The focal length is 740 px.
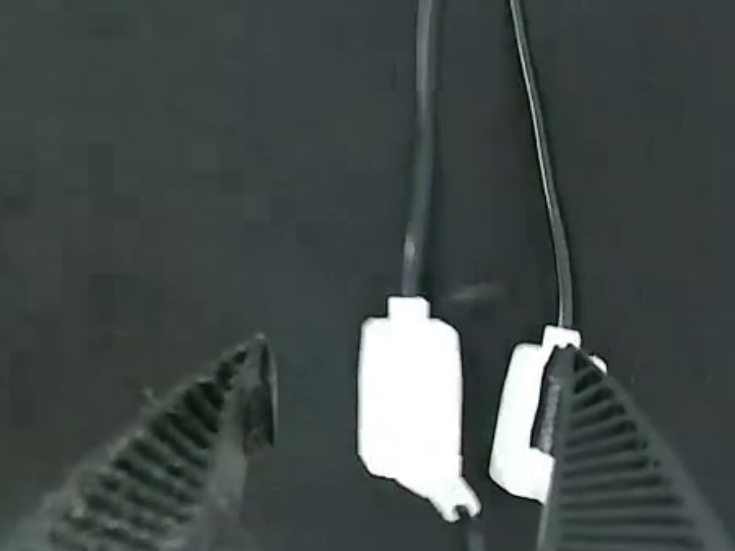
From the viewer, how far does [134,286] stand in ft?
0.79

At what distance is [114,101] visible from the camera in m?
0.24

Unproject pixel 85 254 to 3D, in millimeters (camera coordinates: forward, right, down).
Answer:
(237, -92, -7)

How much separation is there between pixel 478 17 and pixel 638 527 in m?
0.20

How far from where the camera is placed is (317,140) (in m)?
0.25

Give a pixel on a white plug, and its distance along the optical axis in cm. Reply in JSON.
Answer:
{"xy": [408, 407], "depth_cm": 24.8}

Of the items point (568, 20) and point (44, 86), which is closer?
point (44, 86)

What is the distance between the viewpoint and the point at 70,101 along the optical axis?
236 millimetres

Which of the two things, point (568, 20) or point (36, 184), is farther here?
point (568, 20)

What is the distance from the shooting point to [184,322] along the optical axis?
243 mm

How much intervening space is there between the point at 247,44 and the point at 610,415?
18.1cm

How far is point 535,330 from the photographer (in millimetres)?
265

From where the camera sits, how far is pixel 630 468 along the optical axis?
0.10 meters

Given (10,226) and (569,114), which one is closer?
(10,226)

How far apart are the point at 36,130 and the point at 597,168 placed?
0.19m

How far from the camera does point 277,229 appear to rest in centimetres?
24.8

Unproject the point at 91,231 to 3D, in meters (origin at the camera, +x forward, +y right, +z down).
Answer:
(0.238, -0.090, -0.014)

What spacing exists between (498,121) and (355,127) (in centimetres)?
5.0
